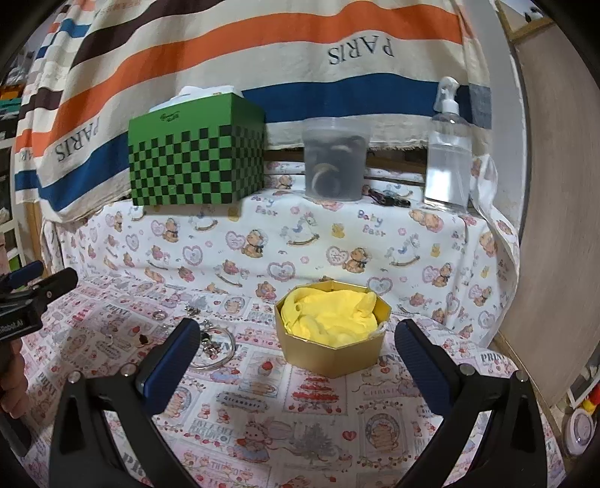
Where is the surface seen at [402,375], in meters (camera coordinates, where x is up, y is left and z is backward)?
(-0.118, -0.101, -0.184)

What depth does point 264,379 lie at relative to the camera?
0.617 ft

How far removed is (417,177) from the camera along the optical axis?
0.34 meters

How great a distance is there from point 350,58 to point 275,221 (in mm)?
275

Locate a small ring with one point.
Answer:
(159, 314)

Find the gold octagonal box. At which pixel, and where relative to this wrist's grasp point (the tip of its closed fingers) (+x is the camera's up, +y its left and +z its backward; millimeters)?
(332,349), offset (-44, -27, -50)

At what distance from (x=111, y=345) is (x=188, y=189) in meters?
0.21

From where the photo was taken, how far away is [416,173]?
1.127 ft

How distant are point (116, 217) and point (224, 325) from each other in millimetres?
279

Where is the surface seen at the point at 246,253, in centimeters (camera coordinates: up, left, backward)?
(-0.1, 6.7, -29.4)

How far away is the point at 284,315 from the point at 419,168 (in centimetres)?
33.9

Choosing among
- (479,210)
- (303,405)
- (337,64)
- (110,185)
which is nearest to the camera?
(303,405)

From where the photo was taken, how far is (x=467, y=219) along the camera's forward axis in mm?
239

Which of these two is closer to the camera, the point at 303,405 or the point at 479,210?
the point at 303,405

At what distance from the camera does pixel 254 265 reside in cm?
29.8

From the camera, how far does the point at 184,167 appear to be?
240mm

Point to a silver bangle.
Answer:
(214, 347)

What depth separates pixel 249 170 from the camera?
11.59 inches

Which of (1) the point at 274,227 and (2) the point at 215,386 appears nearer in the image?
(2) the point at 215,386

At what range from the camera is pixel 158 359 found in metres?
0.07
